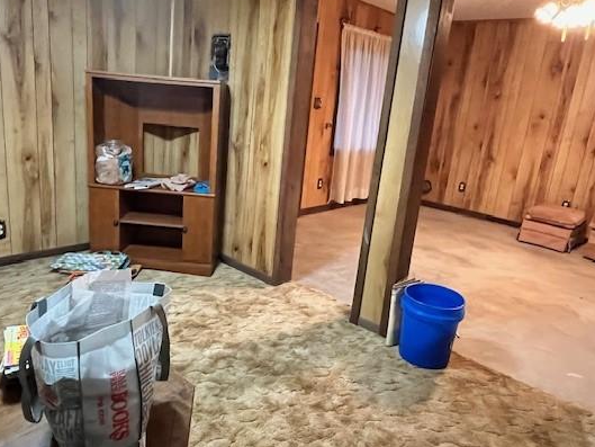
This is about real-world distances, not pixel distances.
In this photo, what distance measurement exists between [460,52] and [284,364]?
16.0ft

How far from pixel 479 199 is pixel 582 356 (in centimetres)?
331

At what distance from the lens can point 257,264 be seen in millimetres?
3197

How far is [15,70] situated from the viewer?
106 inches

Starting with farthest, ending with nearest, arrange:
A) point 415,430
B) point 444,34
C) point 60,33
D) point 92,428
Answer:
1. point 60,33
2. point 444,34
3. point 415,430
4. point 92,428

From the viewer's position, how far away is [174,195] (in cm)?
332

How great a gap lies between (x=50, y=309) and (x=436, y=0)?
2071mm

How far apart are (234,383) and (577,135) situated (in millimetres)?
4651

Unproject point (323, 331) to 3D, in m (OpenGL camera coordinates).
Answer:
(0.14, -0.60, -2.53)

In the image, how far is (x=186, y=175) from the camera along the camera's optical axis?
345cm

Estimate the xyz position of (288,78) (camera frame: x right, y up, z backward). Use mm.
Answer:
(-59, 910, -2803)

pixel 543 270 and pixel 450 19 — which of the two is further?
pixel 543 270

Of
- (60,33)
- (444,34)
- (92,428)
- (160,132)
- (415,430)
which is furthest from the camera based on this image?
(160,132)

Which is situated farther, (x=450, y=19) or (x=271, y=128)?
(x=271, y=128)

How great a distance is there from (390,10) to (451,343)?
4.23 metres

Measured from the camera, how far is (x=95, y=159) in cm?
303

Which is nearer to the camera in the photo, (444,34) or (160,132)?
(444,34)

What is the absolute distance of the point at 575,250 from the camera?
4.67m

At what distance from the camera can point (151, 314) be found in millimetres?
899

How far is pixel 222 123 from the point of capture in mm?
3057

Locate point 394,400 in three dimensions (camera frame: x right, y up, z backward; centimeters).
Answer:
(42, -77, -201)

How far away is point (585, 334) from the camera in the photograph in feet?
9.47

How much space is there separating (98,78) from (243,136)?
105 cm
